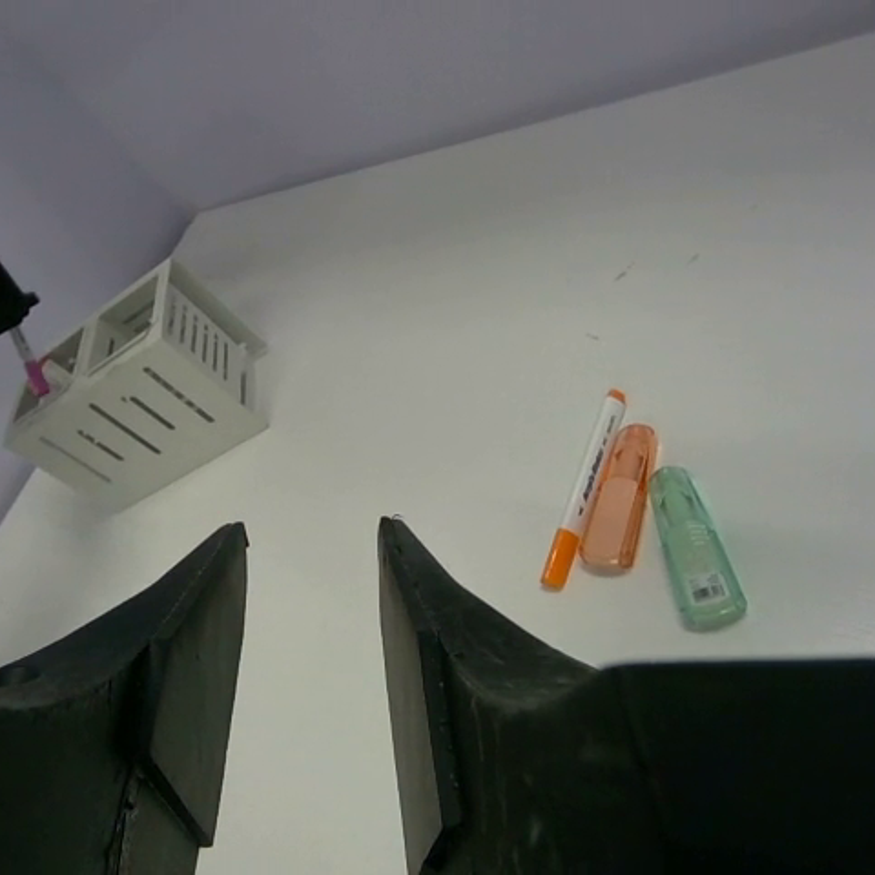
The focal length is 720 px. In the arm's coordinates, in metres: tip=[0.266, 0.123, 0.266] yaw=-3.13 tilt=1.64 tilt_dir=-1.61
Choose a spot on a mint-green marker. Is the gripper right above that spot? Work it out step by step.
Mint-green marker: at (699, 571)
Spot straight below the gripper: (663, 833)
Gap right in the picture ≈ 0.053 m
Gap up in the picture ≈ 0.095 m
Picture right, in the arm's axes = (cos(yaw), sin(yaw)) = (cos(-3.13), sin(-3.13)) = (-1.000, -0.012)
Picture up, in the arm's axes = (-sin(yaw), cos(yaw)) = (0.012, -1.000)
Move = gap right * picture right + gap up * picture up = 0.053 * (-1.000, -0.012) + 0.095 * (0.012, -1.000) = (-0.052, -0.096) m
New position = tip + move = (0.266, 0.123) + (-0.052, -0.096) = (0.214, 0.027) m
Distance to move = sqrt((-0.052)^2 + (-0.096)^2) = 0.109 m
Lined up (within 0.02 m)? 0.109 >= 0.02, so no
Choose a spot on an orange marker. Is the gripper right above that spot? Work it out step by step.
Orange marker: at (622, 524)
Spot straight below the gripper: (663, 833)
Gap right in the picture ≈ 0.029 m, after correcting for the viewing angle (in raw pixels, the point is left of the landing spot)
Gap up in the picture ≈ 0.134 m
Picture right, in the arm's axes = (cos(yaw), sin(yaw)) = (cos(-3.13), sin(-3.13)) = (-1.000, -0.012)
Picture up, in the arm's axes = (-sin(yaw), cos(yaw)) = (0.012, -1.000)
Move = gap right * picture right + gap up * picture up = 0.029 * (-1.000, -0.012) + 0.134 * (0.012, -1.000) = (-0.027, -0.134) m
New position = tip + move = (0.266, 0.123) + (-0.027, -0.134) = (0.239, -0.011) m
Distance to move = sqrt((-0.027)^2 + (-0.134)^2) = 0.137 m
Lined up (within 0.02 m)? 0.137 >= 0.02, so no
